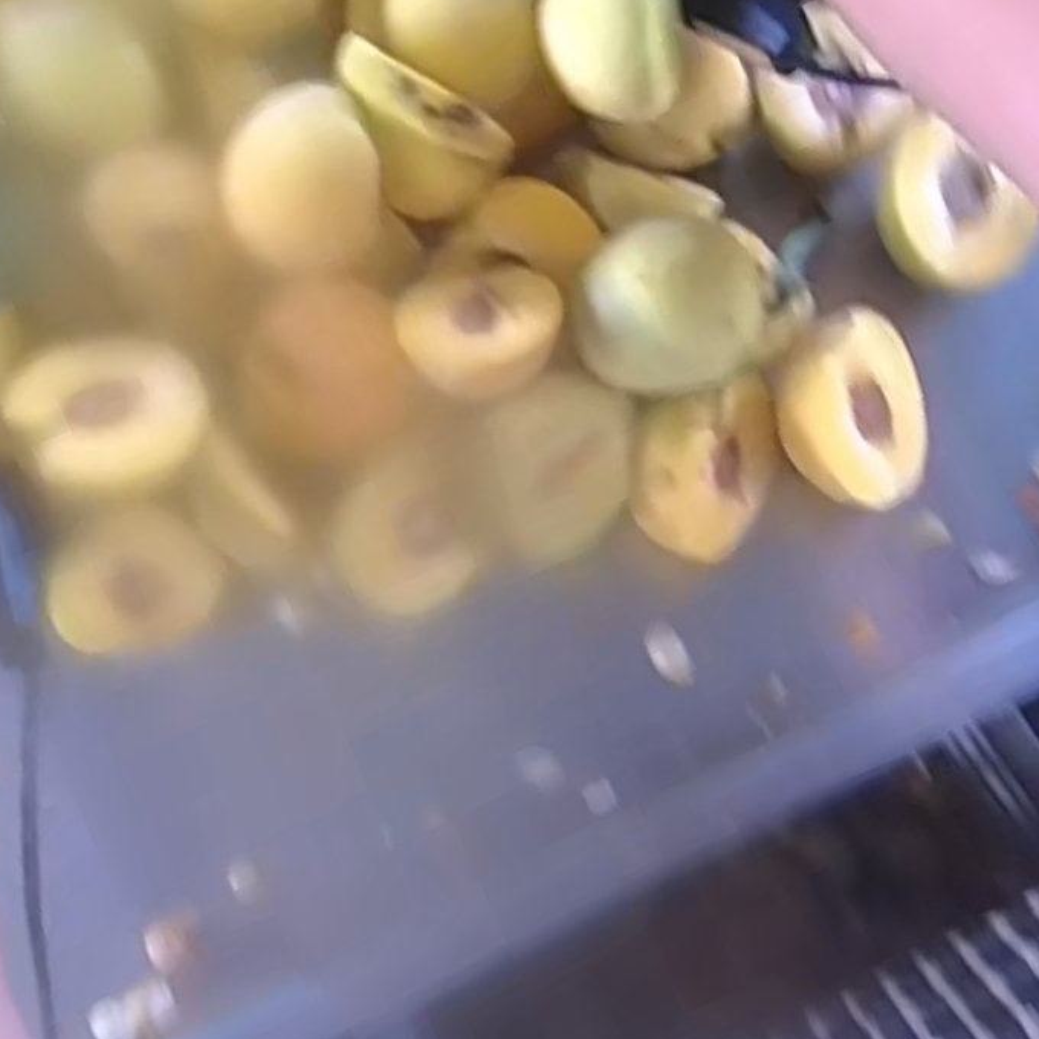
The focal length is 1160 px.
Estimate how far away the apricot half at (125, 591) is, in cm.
43.2
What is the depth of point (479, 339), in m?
0.413
